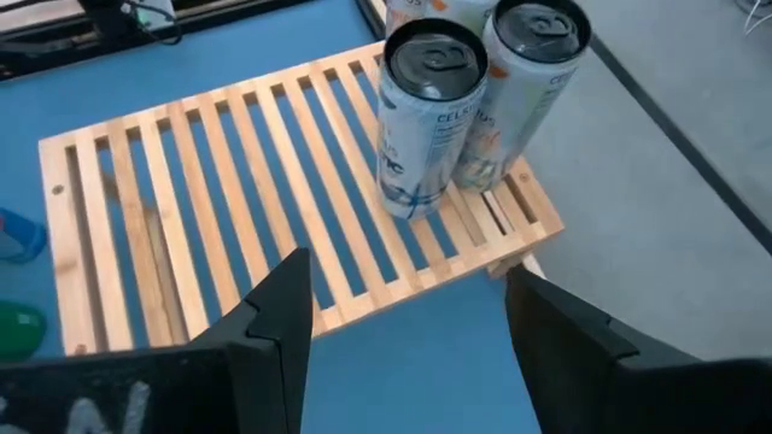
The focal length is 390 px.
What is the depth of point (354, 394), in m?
0.428
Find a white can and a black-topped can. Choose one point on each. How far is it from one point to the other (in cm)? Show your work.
White can: at (537, 31), depth ≈ 20.9 cm
Black-topped can: at (436, 58), depth ≈ 19.7 cm
Difference across the image ≈ 5.9 cm
Depth difference = 20.9 - 19.7 = 1.2 cm
Distance = sqrt(difference across the image^2 + depth difference^2) = sqrt(5.9^2 + 1.2^2) = 6.0 cm
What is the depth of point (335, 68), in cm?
38.9
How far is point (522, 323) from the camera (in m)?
0.097
